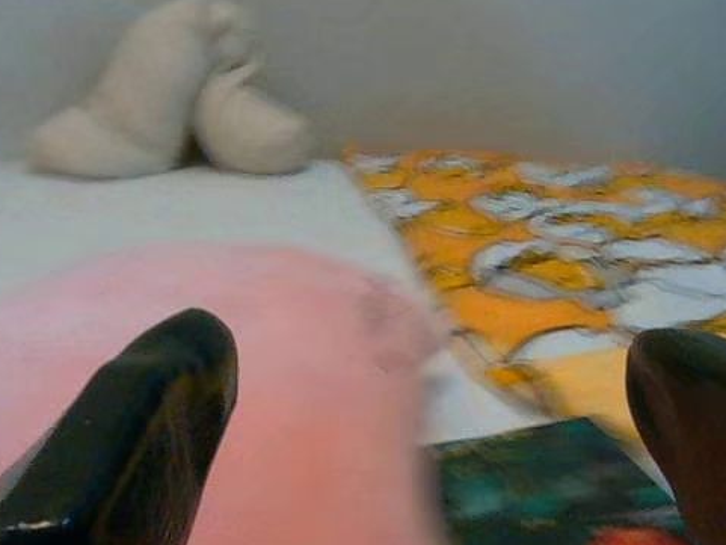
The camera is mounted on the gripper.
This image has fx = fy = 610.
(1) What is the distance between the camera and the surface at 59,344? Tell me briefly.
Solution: The distance between the lens and the surface at 59,344 is 23.1 cm.
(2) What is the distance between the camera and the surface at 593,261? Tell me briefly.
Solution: The distance between the lens and the surface at 593,261 is 74.1 cm.
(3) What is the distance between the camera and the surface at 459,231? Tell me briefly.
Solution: The distance between the lens and the surface at 459,231 is 83.3 cm.
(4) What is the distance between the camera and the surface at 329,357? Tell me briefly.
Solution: The distance between the lens and the surface at 329,357 is 26.5 cm.
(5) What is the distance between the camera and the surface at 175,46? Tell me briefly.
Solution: The distance between the lens and the surface at 175,46 is 106.8 cm.
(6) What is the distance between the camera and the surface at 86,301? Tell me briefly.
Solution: The distance between the lens and the surface at 86,301 is 27.0 cm.
